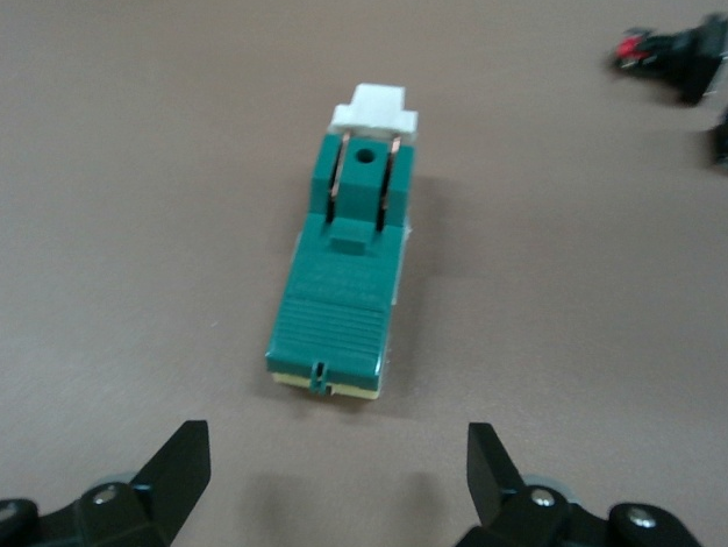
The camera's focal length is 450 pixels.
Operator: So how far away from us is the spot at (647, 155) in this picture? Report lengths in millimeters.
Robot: 268 mm
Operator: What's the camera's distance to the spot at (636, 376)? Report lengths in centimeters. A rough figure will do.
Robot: 20 cm
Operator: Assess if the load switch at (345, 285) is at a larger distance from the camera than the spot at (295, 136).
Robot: no
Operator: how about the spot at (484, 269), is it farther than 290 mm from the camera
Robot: no
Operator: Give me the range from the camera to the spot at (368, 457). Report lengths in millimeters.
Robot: 175 mm
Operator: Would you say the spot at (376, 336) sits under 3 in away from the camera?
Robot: no
